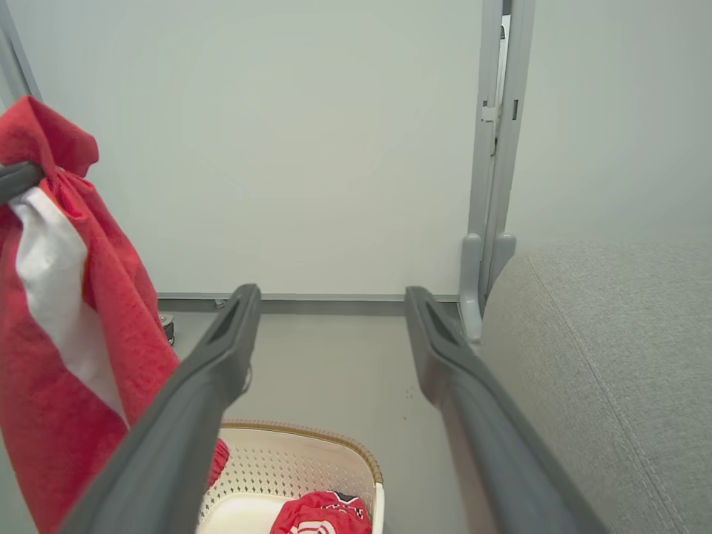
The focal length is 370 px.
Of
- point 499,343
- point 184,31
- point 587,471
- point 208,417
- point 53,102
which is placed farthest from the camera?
point 53,102

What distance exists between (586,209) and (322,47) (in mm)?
603

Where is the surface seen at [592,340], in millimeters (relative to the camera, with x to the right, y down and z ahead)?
(218, 68, 357)

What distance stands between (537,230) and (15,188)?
0.839m

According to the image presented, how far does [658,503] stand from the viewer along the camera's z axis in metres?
0.238

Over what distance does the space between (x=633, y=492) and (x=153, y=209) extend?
969mm

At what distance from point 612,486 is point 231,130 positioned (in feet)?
2.623

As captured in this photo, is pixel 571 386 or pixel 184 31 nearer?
pixel 571 386

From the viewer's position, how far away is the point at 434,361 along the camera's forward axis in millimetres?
86

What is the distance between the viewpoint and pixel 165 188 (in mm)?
834

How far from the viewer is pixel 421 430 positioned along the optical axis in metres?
0.654

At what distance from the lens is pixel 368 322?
3.054 ft

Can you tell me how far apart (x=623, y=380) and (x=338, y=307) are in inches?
28.99

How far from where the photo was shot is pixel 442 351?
0.282 feet

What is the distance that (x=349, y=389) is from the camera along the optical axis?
74.4 cm

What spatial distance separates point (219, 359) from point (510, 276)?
0.516 metres

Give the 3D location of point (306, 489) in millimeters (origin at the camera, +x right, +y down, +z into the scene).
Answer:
(-73, 326, 526)

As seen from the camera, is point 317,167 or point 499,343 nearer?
point 499,343

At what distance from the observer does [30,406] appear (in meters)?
0.151

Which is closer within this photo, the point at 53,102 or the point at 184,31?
the point at 184,31

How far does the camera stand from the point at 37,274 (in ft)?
0.474

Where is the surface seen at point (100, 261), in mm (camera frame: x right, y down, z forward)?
(-120, -3, 159)

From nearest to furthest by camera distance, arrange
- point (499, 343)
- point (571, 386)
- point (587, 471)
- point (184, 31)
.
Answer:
point (587, 471)
point (571, 386)
point (499, 343)
point (184, 31)
